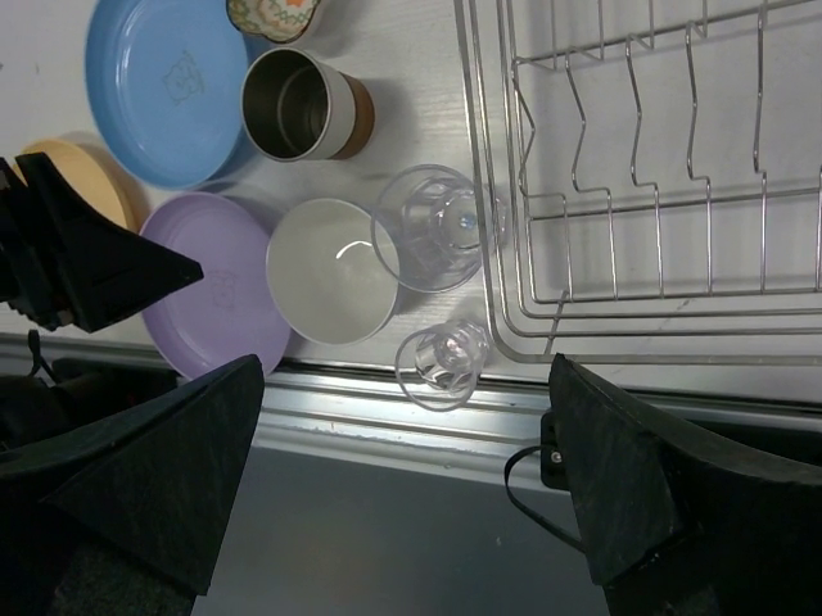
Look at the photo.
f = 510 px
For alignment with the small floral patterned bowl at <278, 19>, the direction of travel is left.
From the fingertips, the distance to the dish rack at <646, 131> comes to 293 millimeters.
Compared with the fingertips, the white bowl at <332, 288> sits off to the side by 79 millimeters to the left.
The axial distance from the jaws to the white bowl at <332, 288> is 230 millimeters.
